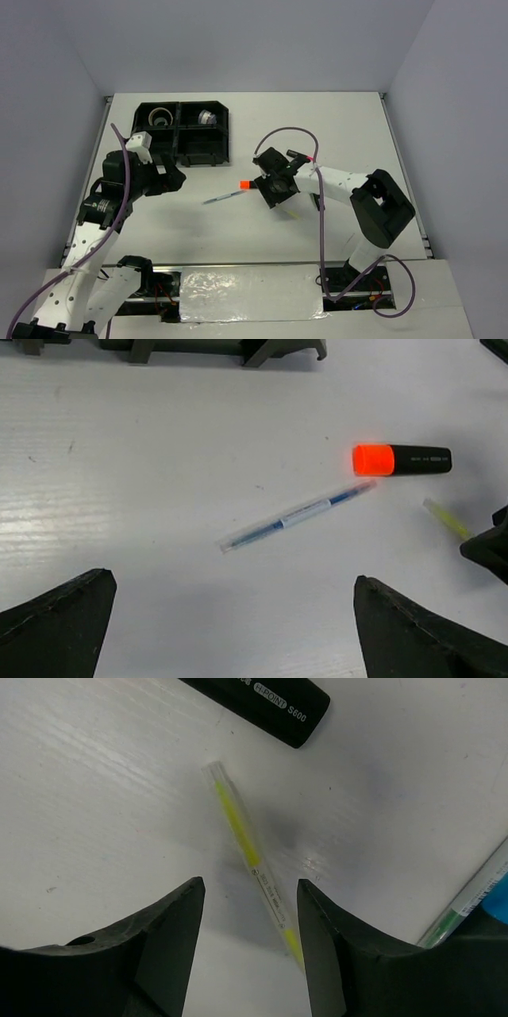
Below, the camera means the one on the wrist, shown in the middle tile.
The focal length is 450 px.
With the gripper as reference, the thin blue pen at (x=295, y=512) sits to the right.
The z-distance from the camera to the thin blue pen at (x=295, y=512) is 14.6 inches.
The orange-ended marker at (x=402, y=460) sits 11.6 inches from the gripper's fingertips.
